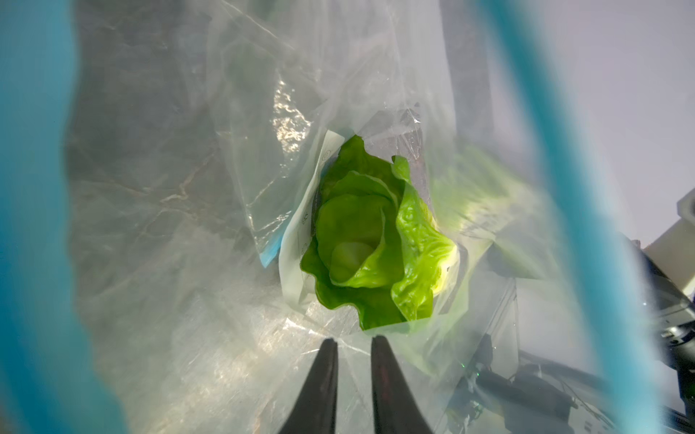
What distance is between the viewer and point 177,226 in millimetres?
158

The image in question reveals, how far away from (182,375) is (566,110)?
2.295 feet

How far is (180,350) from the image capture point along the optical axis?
162 mm

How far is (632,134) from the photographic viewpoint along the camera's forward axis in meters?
0.444

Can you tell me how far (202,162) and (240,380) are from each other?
15.6 centimetres

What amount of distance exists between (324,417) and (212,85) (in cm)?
19.1

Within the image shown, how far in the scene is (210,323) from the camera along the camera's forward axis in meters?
0.174

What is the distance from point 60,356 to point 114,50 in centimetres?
15.7

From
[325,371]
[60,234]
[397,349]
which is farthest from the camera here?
[397,349]

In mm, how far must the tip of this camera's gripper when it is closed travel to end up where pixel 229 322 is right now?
128

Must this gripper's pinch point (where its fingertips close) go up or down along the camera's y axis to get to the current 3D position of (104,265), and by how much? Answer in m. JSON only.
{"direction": "up", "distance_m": 0.023}

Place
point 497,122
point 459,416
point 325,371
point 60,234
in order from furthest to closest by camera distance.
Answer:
point 497,122 > point 459,416 > point 60,234 > point 325,371

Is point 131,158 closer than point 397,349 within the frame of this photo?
Yes

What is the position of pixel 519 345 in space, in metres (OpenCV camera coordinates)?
(0.526, 0.384, 0.757)

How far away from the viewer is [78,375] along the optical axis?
13.2 cm

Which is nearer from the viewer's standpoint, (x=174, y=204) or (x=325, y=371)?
(x=325, y=371)

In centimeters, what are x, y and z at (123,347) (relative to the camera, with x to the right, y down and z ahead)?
(-13.4, 7.4, 14.3)

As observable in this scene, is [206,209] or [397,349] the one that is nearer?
[206,209]

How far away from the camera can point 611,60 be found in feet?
1.408

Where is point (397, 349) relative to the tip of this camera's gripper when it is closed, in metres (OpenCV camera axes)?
(0.062, 0.117, 0.228)

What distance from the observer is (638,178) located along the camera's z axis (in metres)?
0.459

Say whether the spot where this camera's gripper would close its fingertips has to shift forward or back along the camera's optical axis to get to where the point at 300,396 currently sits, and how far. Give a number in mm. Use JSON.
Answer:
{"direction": "back", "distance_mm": 29}

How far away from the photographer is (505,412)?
420 mm

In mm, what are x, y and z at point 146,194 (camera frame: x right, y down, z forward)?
(-124, -11, 147)

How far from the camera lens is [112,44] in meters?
0.135

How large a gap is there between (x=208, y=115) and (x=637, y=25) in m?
0.654

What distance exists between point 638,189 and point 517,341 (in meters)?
0.502
